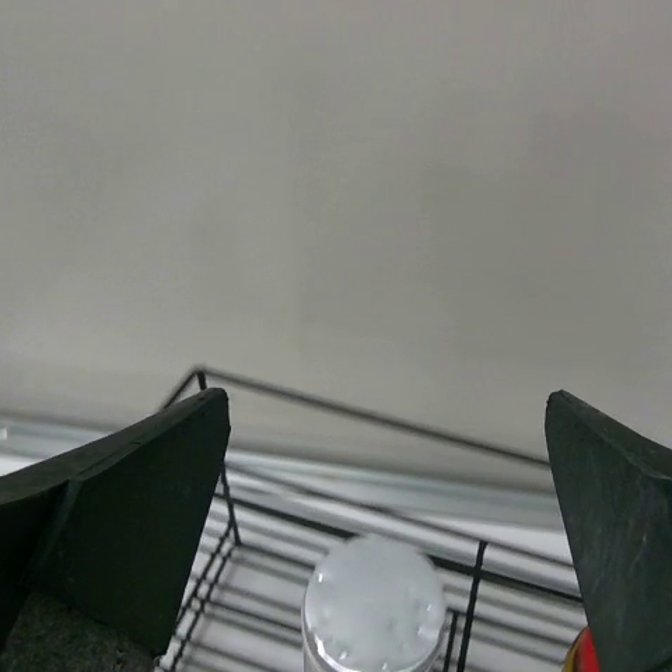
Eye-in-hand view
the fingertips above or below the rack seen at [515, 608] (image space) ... Above.
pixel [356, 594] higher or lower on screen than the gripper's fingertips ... Lower.
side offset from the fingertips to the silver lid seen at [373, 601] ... 0.3 in left.
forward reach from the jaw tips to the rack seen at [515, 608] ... 1.9 in.
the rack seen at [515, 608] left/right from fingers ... 4.2 in right.
